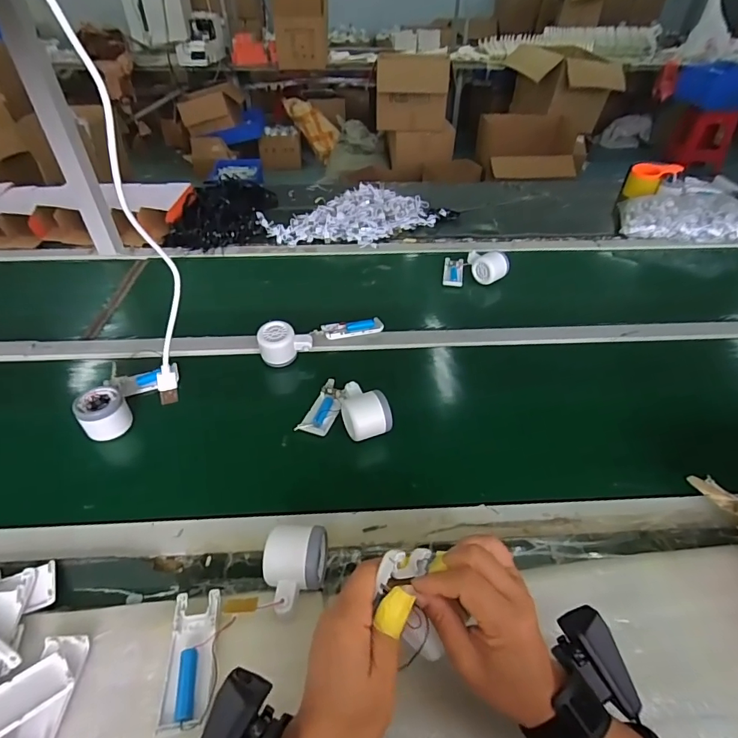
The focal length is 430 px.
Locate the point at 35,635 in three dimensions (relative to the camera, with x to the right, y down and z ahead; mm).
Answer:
(-308, 246, 400)

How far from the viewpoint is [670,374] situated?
0.74m

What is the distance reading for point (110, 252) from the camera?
3.103 ft

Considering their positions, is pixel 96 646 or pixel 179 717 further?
pixel 96 646

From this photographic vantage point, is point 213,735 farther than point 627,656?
No

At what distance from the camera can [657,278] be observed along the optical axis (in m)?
1.08

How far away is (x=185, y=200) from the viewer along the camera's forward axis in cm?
108.1

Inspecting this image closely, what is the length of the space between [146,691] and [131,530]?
17.8cm

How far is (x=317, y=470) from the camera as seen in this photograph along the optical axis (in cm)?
58.2

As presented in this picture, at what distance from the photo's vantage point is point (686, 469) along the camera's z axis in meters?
0.74

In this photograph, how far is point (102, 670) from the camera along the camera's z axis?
379 millimetres

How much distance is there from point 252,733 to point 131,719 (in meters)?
0.17

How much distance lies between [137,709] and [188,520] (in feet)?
0.57

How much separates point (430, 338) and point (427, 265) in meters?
0.23

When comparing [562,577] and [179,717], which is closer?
[179,717]

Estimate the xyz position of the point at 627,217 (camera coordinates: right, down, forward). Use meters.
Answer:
(0.617, -0.363, 1.038)

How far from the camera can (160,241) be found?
993 mm

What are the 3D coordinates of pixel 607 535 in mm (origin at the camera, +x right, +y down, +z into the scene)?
(263, 183, 479)

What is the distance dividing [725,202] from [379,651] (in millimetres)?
1238

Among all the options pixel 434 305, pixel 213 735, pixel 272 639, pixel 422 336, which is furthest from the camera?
pixel 434 305

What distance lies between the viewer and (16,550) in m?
0.47

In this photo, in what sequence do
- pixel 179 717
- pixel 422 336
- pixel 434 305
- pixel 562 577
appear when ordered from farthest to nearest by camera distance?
pixel 434 305
pixel 422 336
pixel 562 577
pixel 179 717

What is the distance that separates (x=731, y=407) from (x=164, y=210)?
1449 mm
